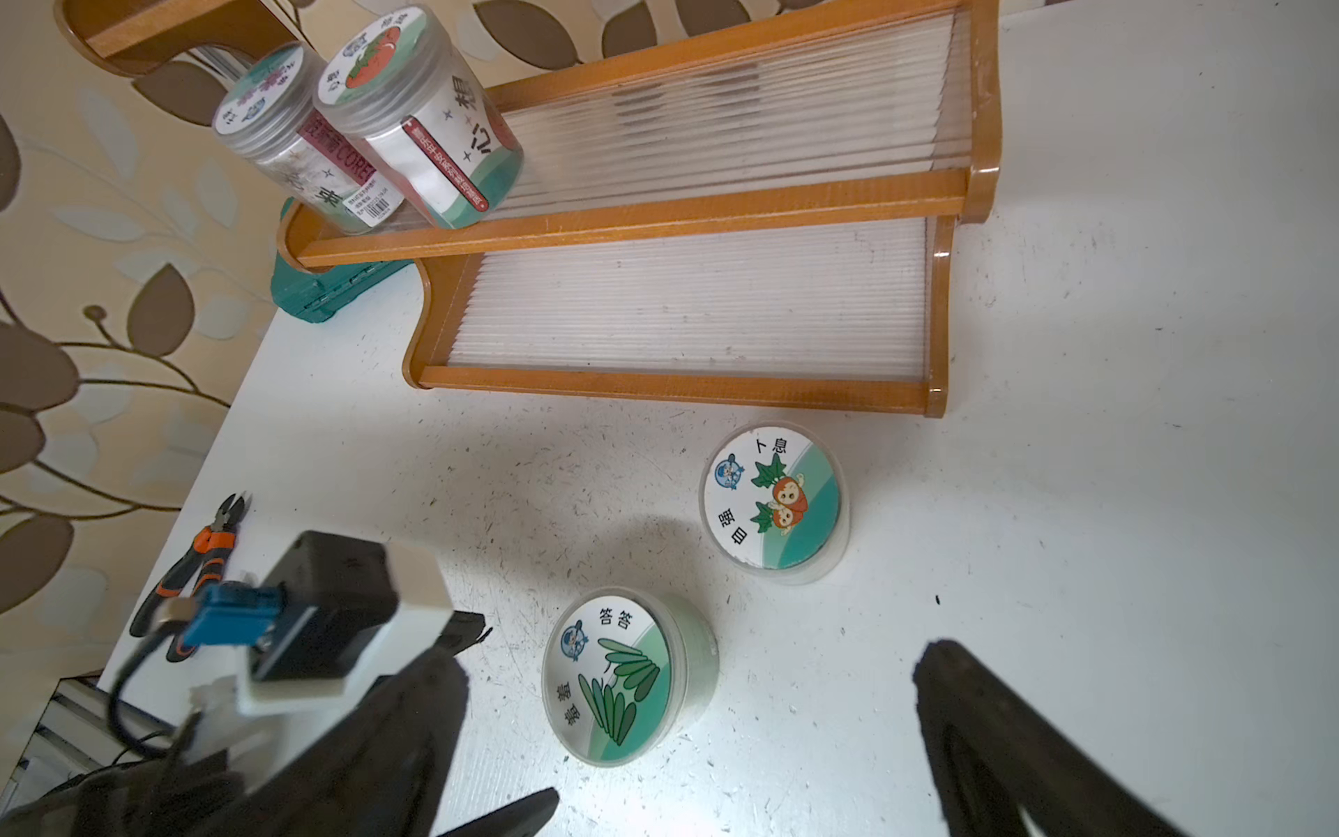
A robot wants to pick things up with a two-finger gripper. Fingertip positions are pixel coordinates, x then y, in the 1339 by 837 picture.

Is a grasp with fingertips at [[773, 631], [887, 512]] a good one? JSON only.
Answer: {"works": false, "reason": "slips"}

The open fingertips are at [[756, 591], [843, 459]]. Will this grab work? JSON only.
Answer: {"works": true}

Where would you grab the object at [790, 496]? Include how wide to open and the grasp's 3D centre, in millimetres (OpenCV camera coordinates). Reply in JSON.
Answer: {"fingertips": [[737, 581], [852, 476]], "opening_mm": 90, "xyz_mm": [68, 66, 278]}

